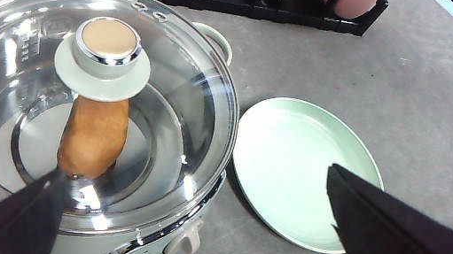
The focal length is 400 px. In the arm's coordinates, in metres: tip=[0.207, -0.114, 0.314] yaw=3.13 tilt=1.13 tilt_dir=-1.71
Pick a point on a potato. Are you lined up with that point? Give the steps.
Potato: at (95, 138)
Where the gripper would land, going straight down: below the picture
Gap right in the picture ≈ -0.042 m
Gap up in the picture ≈ 0.137 m
Picture right, in the arm's axes = (cos(yaw), sin(yaw)) = (cos(3.13), sin(3.13)) = (-1.000, 0.012)
Picture up, in the arm's axes = (-sin(yaw), cos(yaw)) = (-0.012, -1.000)
Move = gap right × picture right + gap up × picture up = -0.042 × (-1.000, 0.012) + 0.137 × (-0.012, -1.000) = (0.040, -0.138) m
New position = tip + move = (0.207, -0.114) + (0.040, -0.138) = (0.247, -0.252) m
Length of the move = √(0.040² + (-0.138)²) = 0.144 m
Lined up (within 0.02 m)? 0.144 ≥ 0.02, so no
